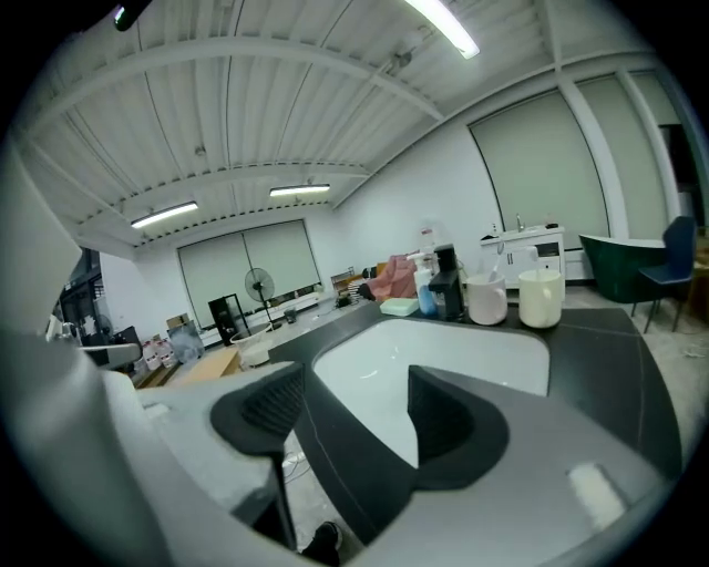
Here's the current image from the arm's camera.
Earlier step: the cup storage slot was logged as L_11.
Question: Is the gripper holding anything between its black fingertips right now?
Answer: No, the fingers are open and nothing is held between them.

Question: Which of these is closer to the viewer: the pink cup at pixel [484, 300] or the surface at [341, 140]? Reply in plain English.
Answer: The pink cup at pixel [484, 300], by the look of it.

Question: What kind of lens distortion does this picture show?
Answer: Strong fisheye curvature with dark corners

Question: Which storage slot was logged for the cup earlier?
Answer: The cup storage slot was logged as L_11.

Question: Which sits closer to the camera, the surface at [365, 261] or the surface at [447, 336], in this frame? Reply in plain English.
Answer: The surface at [447, 336] is nearer the lens.

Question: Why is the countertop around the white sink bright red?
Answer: It isn't red; it's dark grey or black.

Question: From the camera, how far is the basin at pixel [443, 356]? Reply in plain English.
Answer: I'd say 28 cm.

